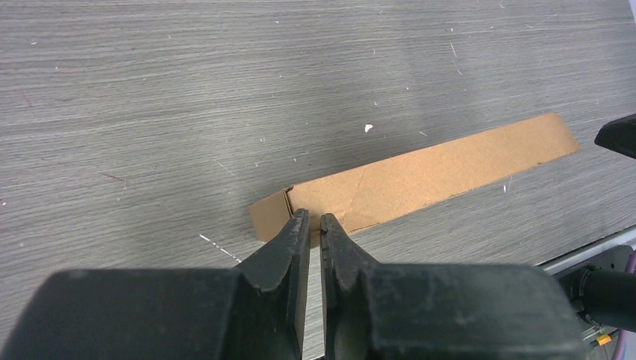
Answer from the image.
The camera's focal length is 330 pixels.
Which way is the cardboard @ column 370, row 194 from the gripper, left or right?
That's right.
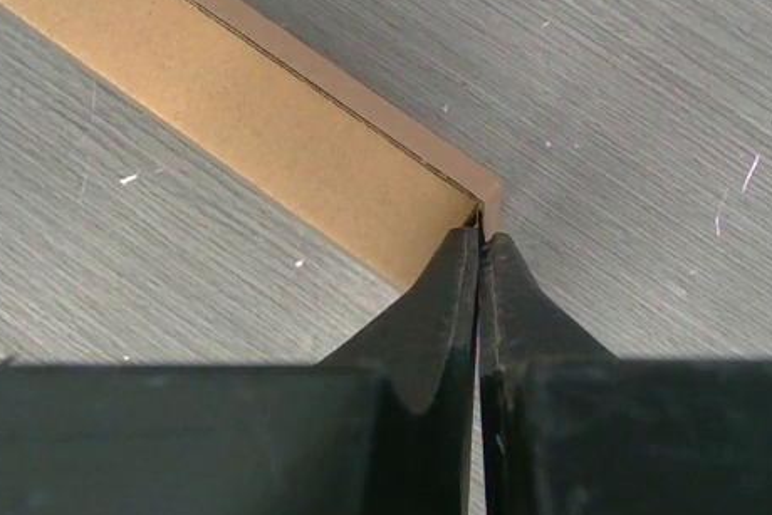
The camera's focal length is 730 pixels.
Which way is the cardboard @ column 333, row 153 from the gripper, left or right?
That's left.
